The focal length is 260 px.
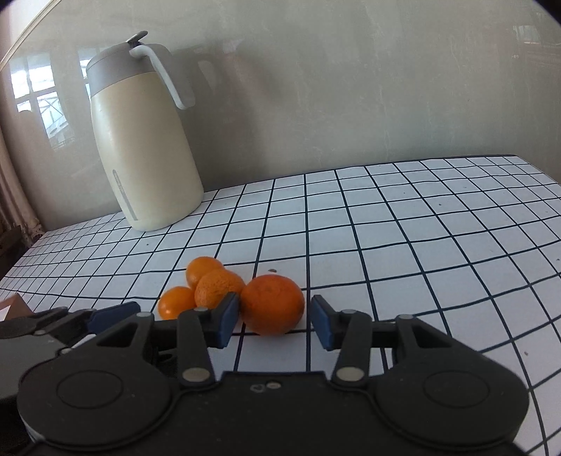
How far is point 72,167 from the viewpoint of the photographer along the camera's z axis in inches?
17.88

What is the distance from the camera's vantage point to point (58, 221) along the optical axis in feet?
1.789

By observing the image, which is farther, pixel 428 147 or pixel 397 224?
pixel 428 147

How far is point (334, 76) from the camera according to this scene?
1.090 ft

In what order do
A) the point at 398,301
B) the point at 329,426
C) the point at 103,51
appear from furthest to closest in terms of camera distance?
the point at 103,51
the point at 398,301
the point at 329,426

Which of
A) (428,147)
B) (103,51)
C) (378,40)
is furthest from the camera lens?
(428,147)

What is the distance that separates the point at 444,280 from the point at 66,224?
31.28 inches

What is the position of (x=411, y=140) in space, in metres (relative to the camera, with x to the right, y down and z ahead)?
(0.226, -0.159, 0.367)

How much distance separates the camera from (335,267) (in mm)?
212

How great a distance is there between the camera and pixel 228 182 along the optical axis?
44.6cm

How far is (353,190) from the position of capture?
0.316 metres

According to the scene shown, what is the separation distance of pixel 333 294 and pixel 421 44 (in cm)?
40.2

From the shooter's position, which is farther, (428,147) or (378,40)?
(428,147)

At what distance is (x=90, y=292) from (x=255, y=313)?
24.3 centimetres

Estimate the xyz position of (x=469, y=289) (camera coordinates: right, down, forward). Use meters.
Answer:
(0.147, 0.039, 0.153)

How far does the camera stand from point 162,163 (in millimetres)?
310

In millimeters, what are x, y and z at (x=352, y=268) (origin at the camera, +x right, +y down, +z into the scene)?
(64, 25, 206)

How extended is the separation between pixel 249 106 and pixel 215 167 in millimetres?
122

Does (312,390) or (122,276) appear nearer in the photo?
(312,390)

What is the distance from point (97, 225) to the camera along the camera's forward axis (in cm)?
43.5

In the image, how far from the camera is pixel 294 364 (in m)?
0.148

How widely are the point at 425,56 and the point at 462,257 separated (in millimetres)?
329

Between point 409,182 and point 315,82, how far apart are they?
7.93 inches
